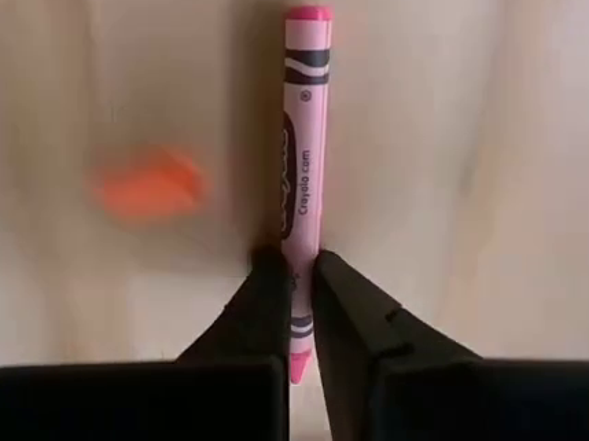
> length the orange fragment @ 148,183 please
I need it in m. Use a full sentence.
Tip to tip, the orange fragment @ 148,183 measures about 0.024 meters.
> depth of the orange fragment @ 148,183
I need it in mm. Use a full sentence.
The orange fragment @ 148,183 is at a depth of 99 millimeters.
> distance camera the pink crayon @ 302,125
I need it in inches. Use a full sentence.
From where the picture was taken, the pink crayon @ 302,125 is about 3.4 inches away.
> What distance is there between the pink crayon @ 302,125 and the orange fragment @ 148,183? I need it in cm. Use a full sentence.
The pink crayon @ 302,125 and the orange fragment @ 148,183 are 3.7 centimeters apart.
